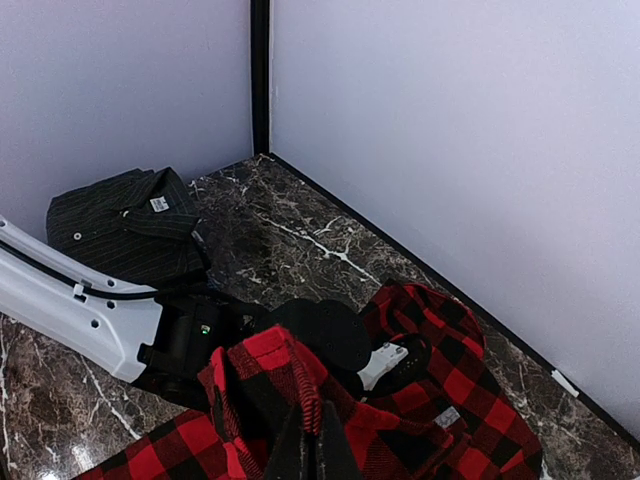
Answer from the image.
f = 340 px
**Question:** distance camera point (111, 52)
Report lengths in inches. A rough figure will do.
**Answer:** Looks like 18 inches.

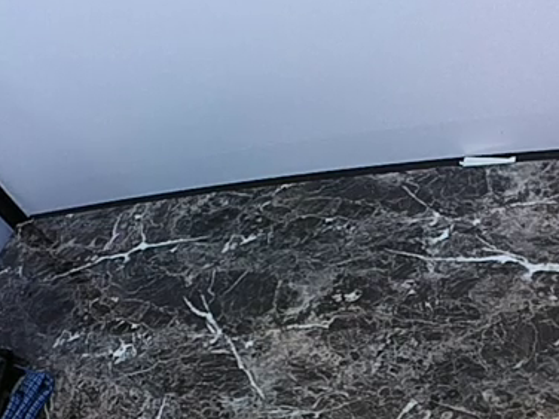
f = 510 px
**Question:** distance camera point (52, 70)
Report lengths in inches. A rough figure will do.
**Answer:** Looks like 24 inches.

